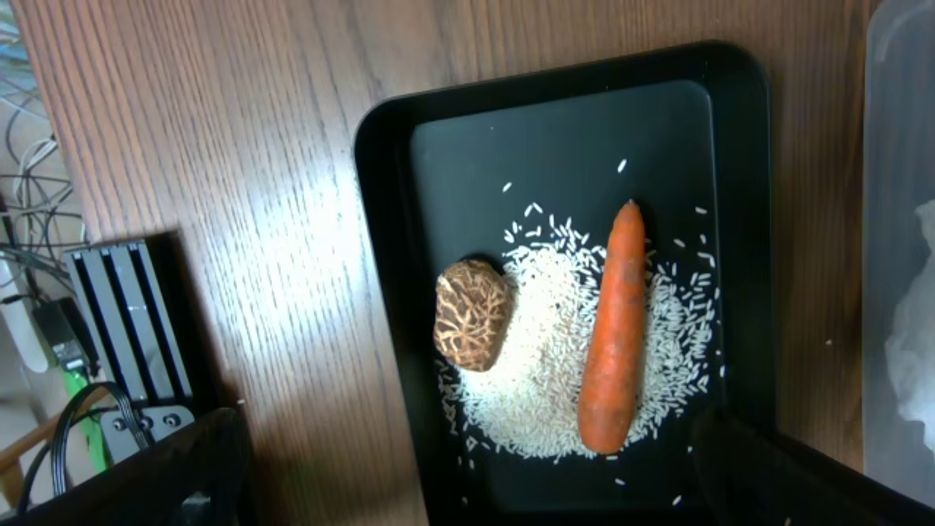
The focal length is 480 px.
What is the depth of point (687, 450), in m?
0.282
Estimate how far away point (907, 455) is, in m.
0.259
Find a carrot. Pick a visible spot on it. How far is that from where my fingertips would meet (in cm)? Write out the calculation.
Where the fingertips would meet: at (466, 432), depth ≈ 9.5 cm
Carrot: at (611, 370), depth ≈ 25.1 cm
Forward = object depth - fingertip depth = 25.1 - 9.5 = 15.6 cm
Right of the fingertips ≈ 7.5 cm
Down from the fingertips ≈ 2.3 cm
Total distance = √(forward² + right² + down²) = √(15.6² + 7.5² + 2.3²) = 17.5 cm
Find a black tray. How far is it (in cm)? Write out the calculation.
Position in the image: (663, 110)
Edge pixels: (392, 335), (770, 269)
Size in the image = √((770 - 392)² + (335 - 269)²) = 384 px
Physical size ≈ 18.9 cm
Distance = focal length · physical size / size in the image = 480 · 18.9 / 384 = 23.6 cm
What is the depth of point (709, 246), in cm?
25.2
